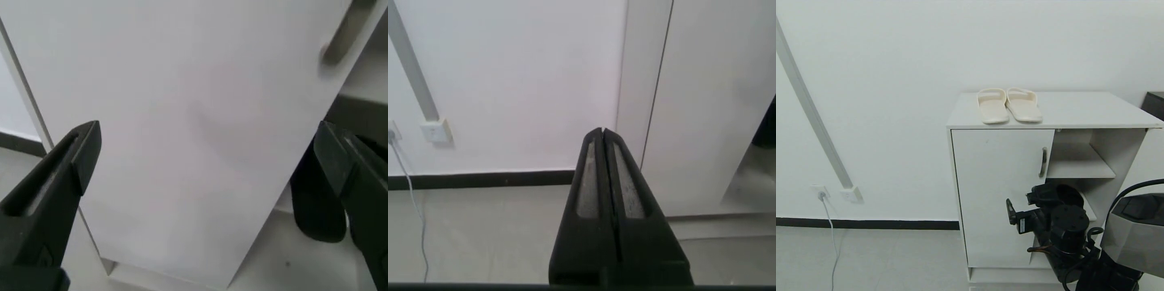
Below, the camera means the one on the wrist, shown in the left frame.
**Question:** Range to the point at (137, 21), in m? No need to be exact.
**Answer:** 0.24 m.

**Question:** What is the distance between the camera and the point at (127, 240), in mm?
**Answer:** 551 mm.

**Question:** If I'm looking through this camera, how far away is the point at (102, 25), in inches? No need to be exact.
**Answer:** 10 in.

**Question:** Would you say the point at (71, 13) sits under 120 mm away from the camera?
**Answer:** No.

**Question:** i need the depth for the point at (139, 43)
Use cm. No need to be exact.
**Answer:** 26 cm.

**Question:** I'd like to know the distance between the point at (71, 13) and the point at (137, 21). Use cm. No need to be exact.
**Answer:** 6 cm.

